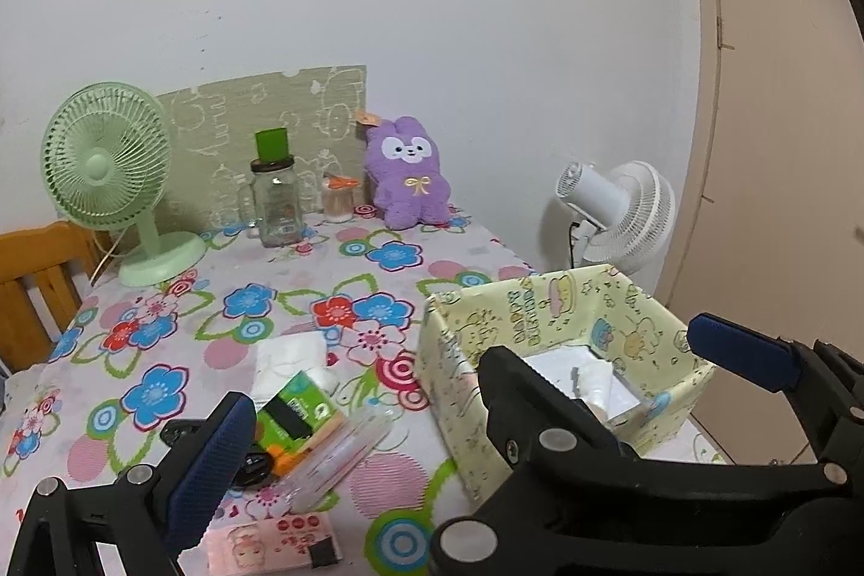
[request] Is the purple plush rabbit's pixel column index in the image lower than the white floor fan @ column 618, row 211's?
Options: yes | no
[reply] yes
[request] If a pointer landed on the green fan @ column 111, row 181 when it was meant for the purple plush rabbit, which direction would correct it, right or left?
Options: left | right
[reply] right
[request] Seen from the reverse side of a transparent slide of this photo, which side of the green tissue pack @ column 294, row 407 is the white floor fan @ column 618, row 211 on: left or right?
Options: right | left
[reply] left
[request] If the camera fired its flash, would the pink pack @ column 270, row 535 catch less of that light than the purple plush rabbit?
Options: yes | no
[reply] no
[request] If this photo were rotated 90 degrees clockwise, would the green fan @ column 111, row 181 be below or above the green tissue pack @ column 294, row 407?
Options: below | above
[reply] above
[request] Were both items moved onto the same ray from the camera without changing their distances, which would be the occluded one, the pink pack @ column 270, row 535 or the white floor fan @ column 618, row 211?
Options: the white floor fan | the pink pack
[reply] the white floor fan
